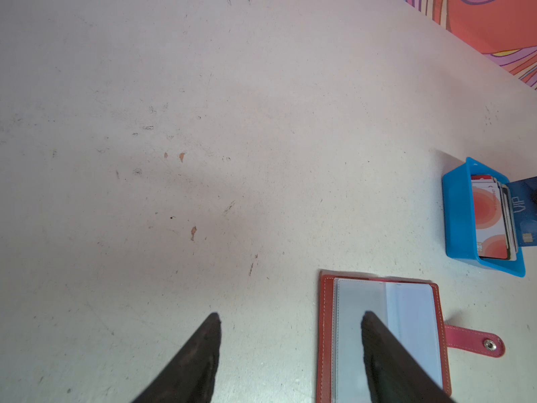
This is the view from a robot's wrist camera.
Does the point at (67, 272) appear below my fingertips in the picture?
Nope.
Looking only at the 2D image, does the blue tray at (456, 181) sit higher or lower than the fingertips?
Higher.
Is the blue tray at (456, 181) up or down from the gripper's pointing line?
Down.
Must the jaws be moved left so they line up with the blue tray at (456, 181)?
Nope.
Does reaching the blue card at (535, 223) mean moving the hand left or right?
Right.
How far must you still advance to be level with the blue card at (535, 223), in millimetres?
Roughly 175 millimetres.
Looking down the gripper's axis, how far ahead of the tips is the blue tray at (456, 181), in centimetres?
Roughly 21.7 centimetres.
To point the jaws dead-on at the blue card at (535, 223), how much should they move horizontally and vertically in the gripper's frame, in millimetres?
Right 309 millimetres; down 66 millimetres.
